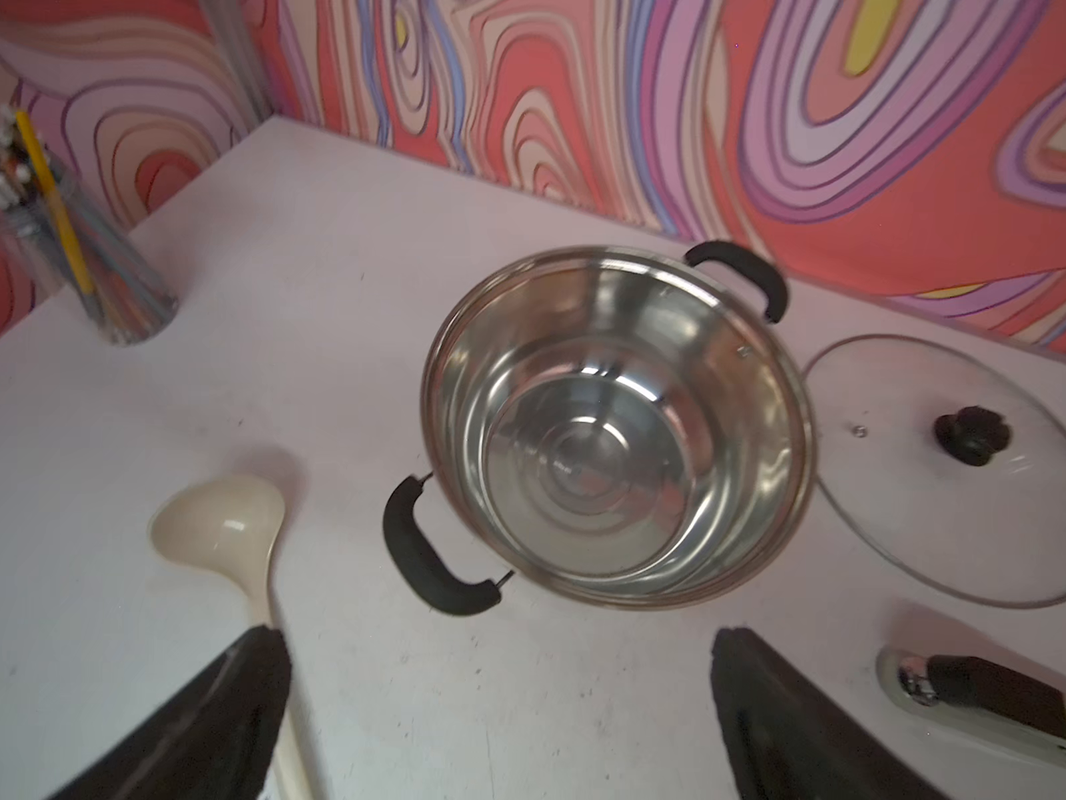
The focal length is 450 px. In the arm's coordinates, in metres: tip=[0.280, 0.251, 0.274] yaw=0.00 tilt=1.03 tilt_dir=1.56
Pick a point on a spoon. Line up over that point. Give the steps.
Spoon: at (215, 526)
Spot straight below the gripper: (506, 692)
Offset right in the image ~ -0.245 m
Offset up in the image ~ 0.107 m
Image right, in the arm's axes = (cos(yaw), sin(yaw)) = (cos(0.00), sin(0.00)) = (1.000, 0.000)
Image up, in the arm's axes = (-sin(yaw), cos(yaw)) = (0.000, 1.000)
Move = offset right * image right + offset up * image up = -0.245 * (1.000, 0.000) + 0.107 * (0.000, 1.000) = (-0.245, 0.107) m
Goal = tip + move = (0.280, 0.251) + (-0.245, 0.107) = (0.035, 0.358) m
Length of the move = sqrt((-0.245)**2 + 0.107**2) = 0.267 m
Lined up to begin with (within 0.02 m)? 0.267 >= 0.02, so no
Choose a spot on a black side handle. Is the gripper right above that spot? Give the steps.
Black side handle: at (749, 265)
Spot straight below the gripper: (506, 692)
Offset right in the image ~ 0.189 m
Offset up in the image ~ 0.274 m
Image right, in the arm's axes = (cos(yaw), sin(yaw)) = (cos(0.00), sin(0.00)) = (1.000, 0.000)
Image up, in the arm's axes = (-sin(yaw), cos(yaw)) = (0.000, 1.000)
Move = offset right * image right + offset up * image up = 0.189 * (1.000, 0.000) + 0.274 * (0.000, 1.000) = (0.189, 0.274) m
Goal = tip + move = (0.280, 0.251) + (0.189, 0.274) = (0.469, 0.525) m
Length of the move = sqrt(0.189**2 + 0.274**2) = 0.333 m
Lined up (within 0.02 m)? 0.333 >= 0.02, so no
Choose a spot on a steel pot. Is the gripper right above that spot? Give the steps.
Steel pot: at (619, 418)
Spot straight below the gripper: (506, 692)
Offset right in the image ~ 0.102 m
Offset up in the image ~ 0.206 m
Image right, in the arm's axes = (cos(yaw), sin(yaw)) = (cos(0.00), sin(0.00)) = (1.000, 0.000)
Image up, in the arm's axes = (-sin(yaw), cos(yaw)) = (0.000, 1.000)
Move = offset right * image right + offset up * image up = 0.102 * (1.000, 0.000) + 0.206 * (0.000, 1.000) = (0.102, 0.206) m
Goal = tip + move = (0.280, 0.251) + (0.102, 0.206) = (0.382, 0.457) m
Length of the move = sqrt(0.102**2 + 0.206**2) = 0.230 m
Lined up (within 0.02 m)? 0.230 >= 0.02, so no
